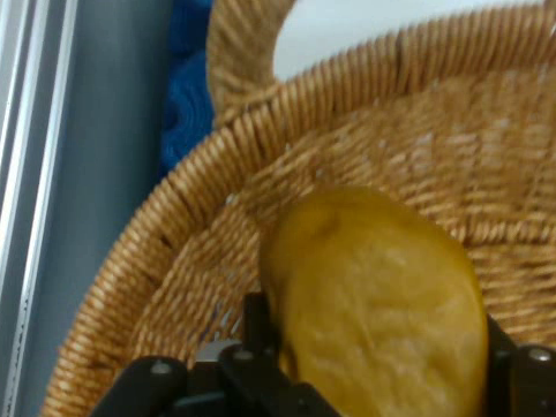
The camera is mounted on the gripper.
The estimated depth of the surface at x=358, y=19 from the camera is three hundred eleven millimetres.
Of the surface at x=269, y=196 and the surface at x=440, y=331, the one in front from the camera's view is the surface at x=440, y=331.
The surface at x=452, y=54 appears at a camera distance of two hundred one millimetres.
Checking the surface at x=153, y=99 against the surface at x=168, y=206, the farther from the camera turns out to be the surface at x=153, y=99.
